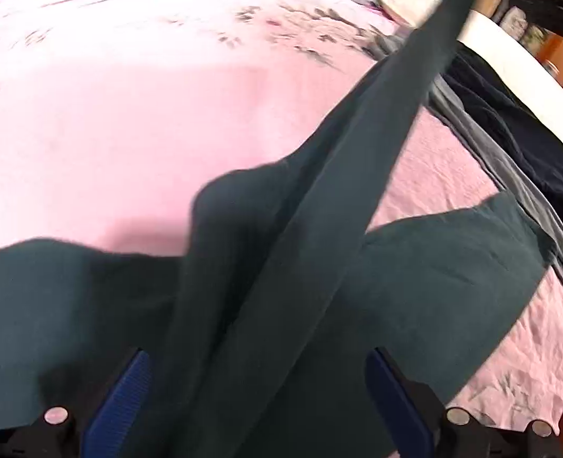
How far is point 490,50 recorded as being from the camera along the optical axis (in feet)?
1.666

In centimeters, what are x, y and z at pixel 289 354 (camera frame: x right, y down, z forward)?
(0.4, 5.5, 13.5)

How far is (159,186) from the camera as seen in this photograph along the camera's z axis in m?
0.201

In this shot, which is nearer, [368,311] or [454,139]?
[368,311]

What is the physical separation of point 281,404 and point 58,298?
12.7 centimetres

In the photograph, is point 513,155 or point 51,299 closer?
point 51,299

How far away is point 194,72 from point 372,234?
0.219m

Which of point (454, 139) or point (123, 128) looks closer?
point (123, 128)

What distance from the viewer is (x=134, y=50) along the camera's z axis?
27.7cm

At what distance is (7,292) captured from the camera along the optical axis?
4.92 inches

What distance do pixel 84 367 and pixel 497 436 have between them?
0.546 feet

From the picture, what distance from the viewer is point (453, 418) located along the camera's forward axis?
2.54 inches

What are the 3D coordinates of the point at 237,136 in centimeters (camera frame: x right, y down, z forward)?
(-3.4, -7.3, 24.5)

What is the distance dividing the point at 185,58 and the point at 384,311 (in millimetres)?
293

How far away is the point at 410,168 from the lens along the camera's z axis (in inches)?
11.46

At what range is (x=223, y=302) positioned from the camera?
0.483 feet

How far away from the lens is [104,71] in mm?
248

